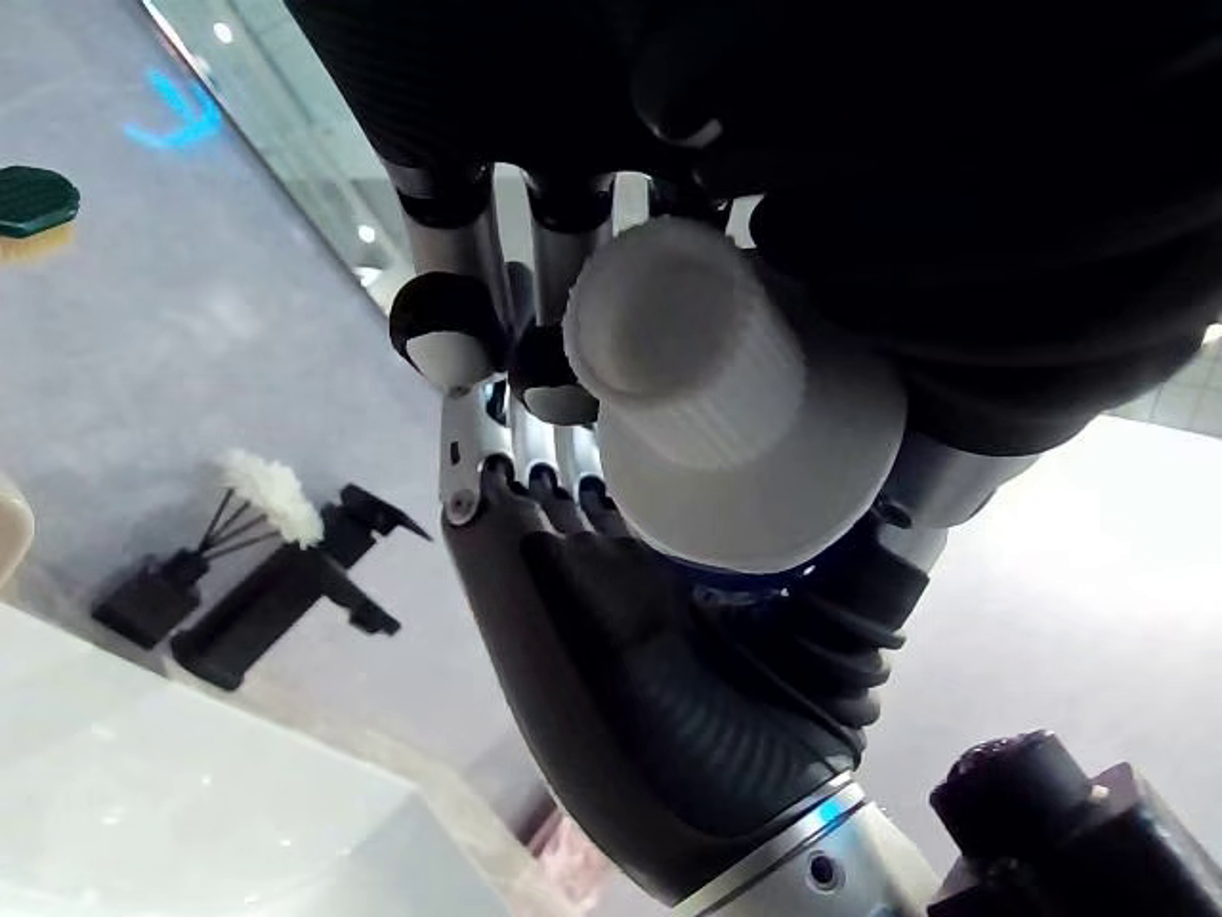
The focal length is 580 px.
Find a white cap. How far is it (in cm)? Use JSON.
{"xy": [730, 405], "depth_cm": 7.8}
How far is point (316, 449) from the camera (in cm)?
46.6
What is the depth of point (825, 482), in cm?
8.3
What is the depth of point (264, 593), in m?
0.406
